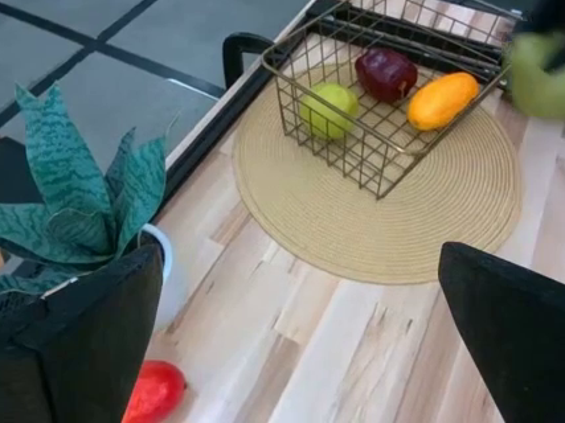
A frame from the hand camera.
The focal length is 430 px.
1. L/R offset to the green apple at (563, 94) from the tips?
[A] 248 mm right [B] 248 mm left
[A]
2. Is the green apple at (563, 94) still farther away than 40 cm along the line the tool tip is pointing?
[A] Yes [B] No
[B]
